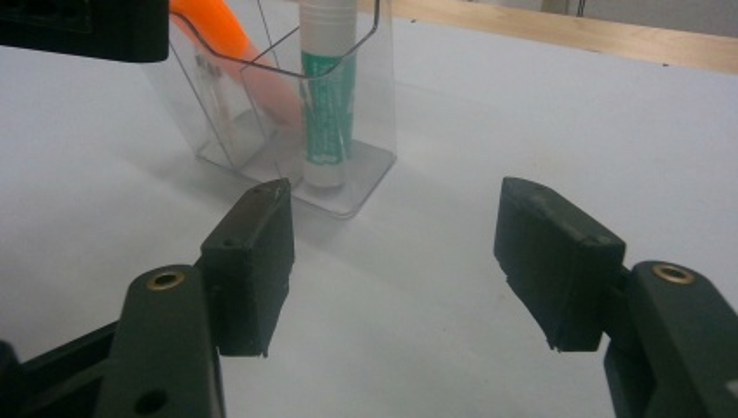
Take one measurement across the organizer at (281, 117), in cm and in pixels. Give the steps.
True span ~ 12.9 cm
Edge pixels: (169, 108), (394, 108)
Span in pixels = 394 - 169 = 225 px
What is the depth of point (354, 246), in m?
0.196
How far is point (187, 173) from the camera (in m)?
0.244
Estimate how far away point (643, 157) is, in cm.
21.8
